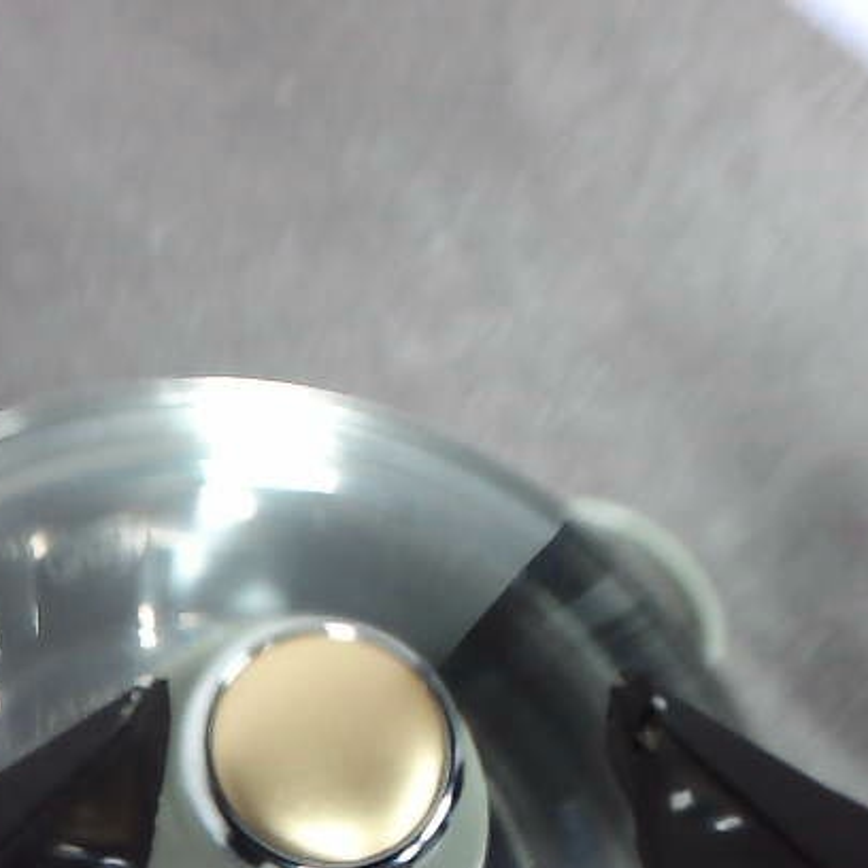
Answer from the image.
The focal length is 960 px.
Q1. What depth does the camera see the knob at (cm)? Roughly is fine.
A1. Approx. 16 cm.

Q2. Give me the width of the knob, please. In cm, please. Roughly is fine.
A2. Approx. 4 cm.

